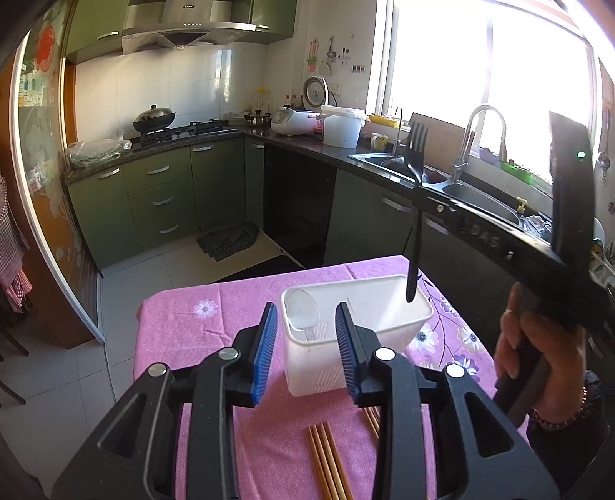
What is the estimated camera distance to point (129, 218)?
1231 mm

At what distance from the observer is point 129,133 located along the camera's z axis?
1287 millimetres

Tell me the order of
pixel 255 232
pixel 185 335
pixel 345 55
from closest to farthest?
pixel 185 335 → pixel 345 55 → pixel 255 232

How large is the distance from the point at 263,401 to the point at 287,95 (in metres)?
1.995

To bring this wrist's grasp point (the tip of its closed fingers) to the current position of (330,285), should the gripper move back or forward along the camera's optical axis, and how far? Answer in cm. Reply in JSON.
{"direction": "forward", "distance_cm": 9.8}

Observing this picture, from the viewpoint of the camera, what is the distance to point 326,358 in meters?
0.196

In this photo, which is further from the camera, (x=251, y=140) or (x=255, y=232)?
(x=255, y=232)

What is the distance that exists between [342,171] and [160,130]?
1355 millimetres

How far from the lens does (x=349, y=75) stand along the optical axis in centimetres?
125.4

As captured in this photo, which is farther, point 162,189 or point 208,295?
point 162,189

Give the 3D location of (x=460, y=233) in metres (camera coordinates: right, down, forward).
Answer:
(0.084, -0.010, 0.107)

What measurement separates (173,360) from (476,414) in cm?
36.5

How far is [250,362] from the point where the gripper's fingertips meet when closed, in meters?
0.057

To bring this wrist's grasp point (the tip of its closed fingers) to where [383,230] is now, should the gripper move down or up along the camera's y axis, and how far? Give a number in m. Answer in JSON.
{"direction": "up", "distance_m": 0.117}

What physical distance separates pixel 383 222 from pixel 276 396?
2.497 feet

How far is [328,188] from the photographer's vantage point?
1.053 meters

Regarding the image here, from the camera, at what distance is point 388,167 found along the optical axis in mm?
957

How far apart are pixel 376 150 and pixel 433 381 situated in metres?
1.337

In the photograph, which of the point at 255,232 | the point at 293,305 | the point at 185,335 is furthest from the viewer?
the point at 255,232

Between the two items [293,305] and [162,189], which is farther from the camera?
[162,189]

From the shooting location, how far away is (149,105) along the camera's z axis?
4.196 feet

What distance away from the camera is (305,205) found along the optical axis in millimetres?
1236

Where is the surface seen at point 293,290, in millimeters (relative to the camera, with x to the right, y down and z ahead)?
(-11, 36, 218)

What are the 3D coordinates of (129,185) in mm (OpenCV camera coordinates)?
(-1086, -409, 1123)

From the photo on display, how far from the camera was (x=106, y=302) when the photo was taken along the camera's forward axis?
3.625 ft

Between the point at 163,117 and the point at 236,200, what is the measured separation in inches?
33.62

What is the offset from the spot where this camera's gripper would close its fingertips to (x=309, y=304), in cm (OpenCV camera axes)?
(0.4, 1.5, 9.2)
